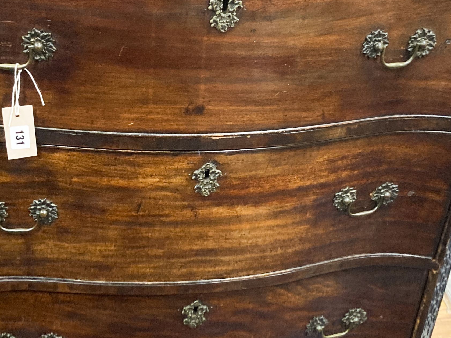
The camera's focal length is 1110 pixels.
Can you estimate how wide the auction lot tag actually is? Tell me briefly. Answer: I'd say 0.04 m.
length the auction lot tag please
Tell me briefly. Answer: close to 0.06 m
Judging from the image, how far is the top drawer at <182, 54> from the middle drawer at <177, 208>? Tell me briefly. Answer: Roughly 0.21 m in a straight line.
